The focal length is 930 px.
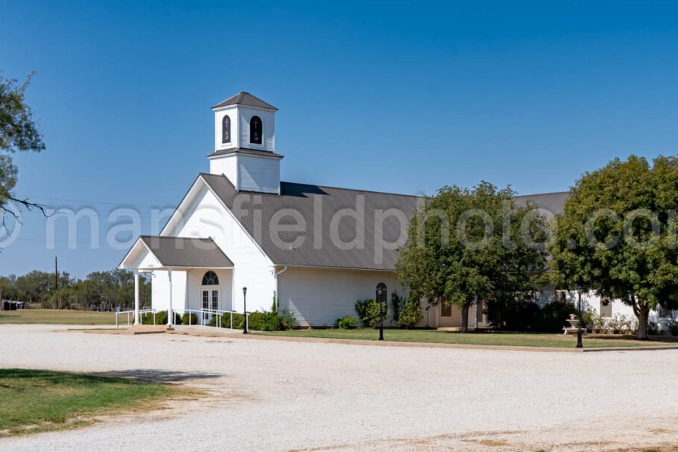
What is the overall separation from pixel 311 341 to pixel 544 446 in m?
23.4

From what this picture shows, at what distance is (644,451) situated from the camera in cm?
1085

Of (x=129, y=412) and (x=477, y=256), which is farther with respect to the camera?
(x=477, y=256)

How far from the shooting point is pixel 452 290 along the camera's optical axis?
138ft

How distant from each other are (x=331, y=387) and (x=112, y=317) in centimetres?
5040

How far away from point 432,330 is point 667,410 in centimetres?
3248

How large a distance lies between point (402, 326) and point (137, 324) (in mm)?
13299

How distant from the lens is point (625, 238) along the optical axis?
33958 millimetres

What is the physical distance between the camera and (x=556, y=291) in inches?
1797

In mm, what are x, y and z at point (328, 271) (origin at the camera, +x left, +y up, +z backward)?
(491, -2239, -45511)

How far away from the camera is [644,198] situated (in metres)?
34.1

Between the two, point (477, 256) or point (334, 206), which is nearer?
point (477, 256)

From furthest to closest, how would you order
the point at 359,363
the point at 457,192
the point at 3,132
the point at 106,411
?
the point at 457,192 > the point at 359,363 > the point at 3,132 > the point at 106,411

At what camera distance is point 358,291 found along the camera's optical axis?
4675 centimetres

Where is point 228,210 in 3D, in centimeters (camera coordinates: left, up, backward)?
(543, 79, -4573)

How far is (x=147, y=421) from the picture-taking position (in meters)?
13.7

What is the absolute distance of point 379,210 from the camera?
52889 mm

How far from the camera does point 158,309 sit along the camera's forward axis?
48.5m

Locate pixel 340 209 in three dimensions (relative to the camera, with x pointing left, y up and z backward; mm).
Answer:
(-61, 913, -50749)

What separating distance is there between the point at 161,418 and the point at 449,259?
29517 millimetres

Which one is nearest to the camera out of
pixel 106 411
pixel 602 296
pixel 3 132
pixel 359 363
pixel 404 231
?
pixel 106 411

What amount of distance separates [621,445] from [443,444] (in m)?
2.16

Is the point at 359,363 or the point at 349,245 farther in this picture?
the point at 349,245
